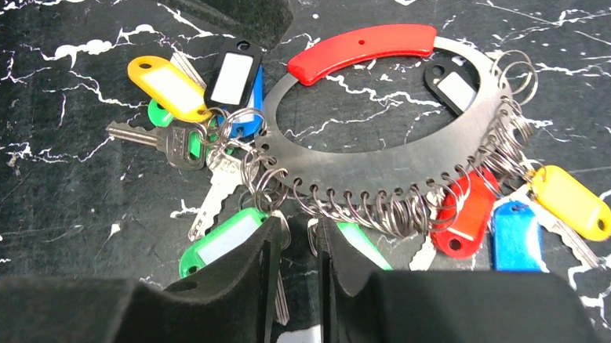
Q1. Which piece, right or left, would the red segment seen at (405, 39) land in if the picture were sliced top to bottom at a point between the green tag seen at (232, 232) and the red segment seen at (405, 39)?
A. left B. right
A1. B. right

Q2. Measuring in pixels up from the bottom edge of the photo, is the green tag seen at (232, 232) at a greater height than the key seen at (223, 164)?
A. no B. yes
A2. A. no

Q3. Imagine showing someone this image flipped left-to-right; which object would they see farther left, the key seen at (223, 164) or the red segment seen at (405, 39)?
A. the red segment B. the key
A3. A. the red segment

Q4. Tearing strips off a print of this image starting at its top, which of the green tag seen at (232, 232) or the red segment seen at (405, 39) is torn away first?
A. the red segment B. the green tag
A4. A. the red segment

